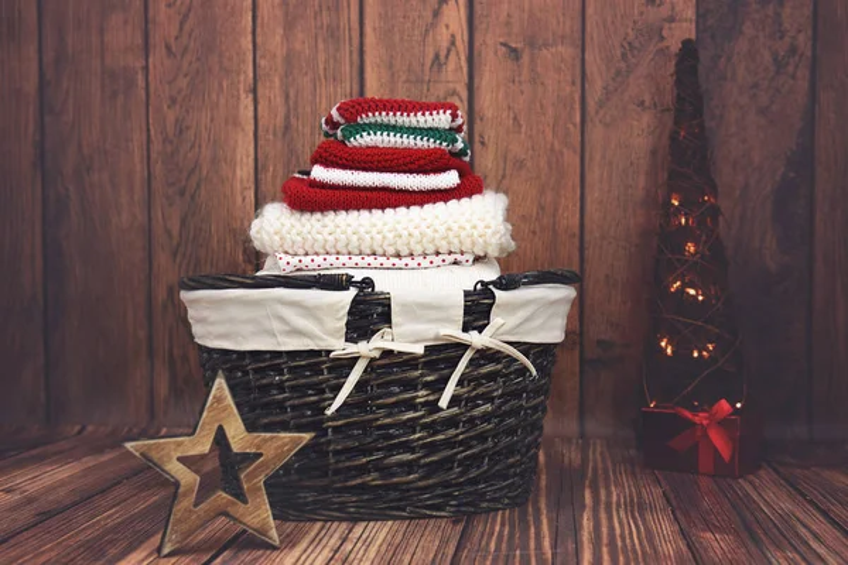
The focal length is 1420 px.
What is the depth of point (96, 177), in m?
2.154
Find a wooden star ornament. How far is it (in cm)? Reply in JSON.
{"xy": [221, 499], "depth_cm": 150.5}
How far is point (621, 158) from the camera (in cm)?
207.5
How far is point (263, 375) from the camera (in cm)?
160.5
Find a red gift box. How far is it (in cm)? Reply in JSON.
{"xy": [701, 439], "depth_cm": 184.8}
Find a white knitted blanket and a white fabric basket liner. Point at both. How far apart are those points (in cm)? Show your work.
White knitted blanket: pixel (389, 230), depth ≈ 167.6 cm
White fabric basket liner: pixel (332, 315), depth ≈ 156.6 cm
Gap across the image ≈ 11.4 cm
Depth gap = 167.6 - 156.6 = 11.0 cm
Total distance = √(gap across the image² + depth gap²) = √(11.4² + 11.0²) = 15.8 cm
